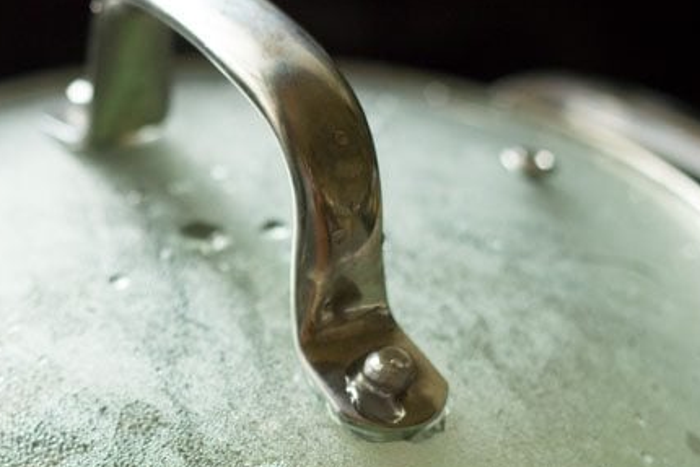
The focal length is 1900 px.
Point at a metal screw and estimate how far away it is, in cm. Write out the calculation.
Position in the image: (383, 384)
Opposite edges: (367, 417), (399, 349)
Size in pixels = sqrt((399 - 367)**2 + (417 - 349)**2) = 75 px
Actual size ~ 1.4 cm
Depth = focal length * actual size / size in pixels = 1900 * 1.4 / 75 = 35.5 cm
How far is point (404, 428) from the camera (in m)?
0.356
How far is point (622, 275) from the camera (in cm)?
40.7
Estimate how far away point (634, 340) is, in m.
0.386
